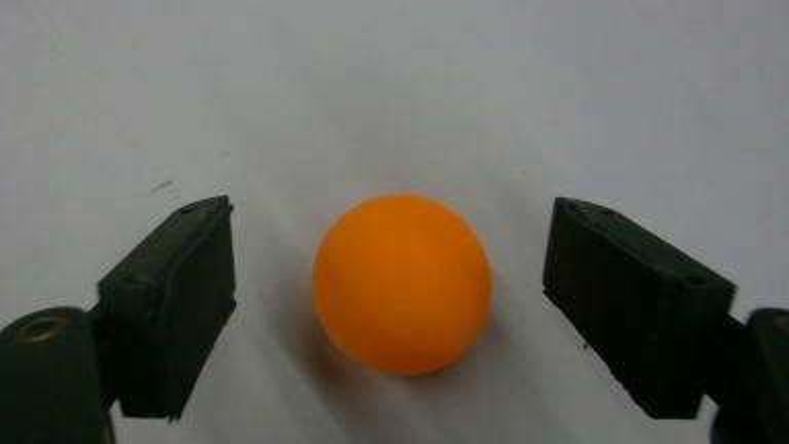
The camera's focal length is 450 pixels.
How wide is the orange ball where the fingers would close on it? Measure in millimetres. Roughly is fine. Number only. 38
